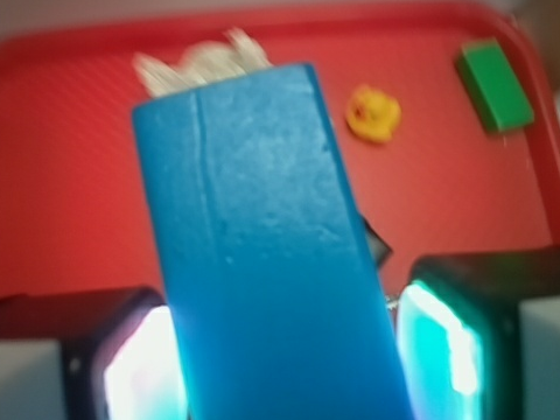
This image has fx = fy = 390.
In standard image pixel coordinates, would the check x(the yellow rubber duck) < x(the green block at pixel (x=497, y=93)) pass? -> yes
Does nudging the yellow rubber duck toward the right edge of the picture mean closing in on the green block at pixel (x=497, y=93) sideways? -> yes
